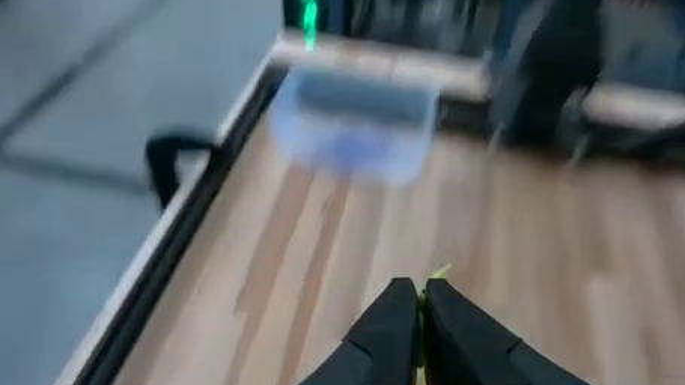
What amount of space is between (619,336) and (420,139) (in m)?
0.291

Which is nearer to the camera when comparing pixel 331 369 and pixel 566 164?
pixel 331 369

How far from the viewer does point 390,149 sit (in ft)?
1.835

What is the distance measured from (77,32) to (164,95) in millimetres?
765

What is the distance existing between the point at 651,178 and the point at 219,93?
191.9 centimetres

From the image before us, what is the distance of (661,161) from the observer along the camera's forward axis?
61.7cm

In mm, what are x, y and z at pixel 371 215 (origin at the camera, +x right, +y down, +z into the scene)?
(33, 26, 541)

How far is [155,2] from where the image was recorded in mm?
2855

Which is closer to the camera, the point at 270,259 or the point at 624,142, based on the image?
the point at 270,259

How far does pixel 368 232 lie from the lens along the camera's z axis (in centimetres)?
52.4

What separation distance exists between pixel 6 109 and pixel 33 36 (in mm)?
618

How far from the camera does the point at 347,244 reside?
1.677ft

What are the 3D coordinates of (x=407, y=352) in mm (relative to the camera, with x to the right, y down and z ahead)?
(9, 23, 69)

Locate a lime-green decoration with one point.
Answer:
[420, 345]

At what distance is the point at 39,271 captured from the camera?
1507 mm

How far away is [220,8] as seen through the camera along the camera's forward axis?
283.7cm

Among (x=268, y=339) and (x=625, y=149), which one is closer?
(x=268, y=339)

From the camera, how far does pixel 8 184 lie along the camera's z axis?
1778 mm
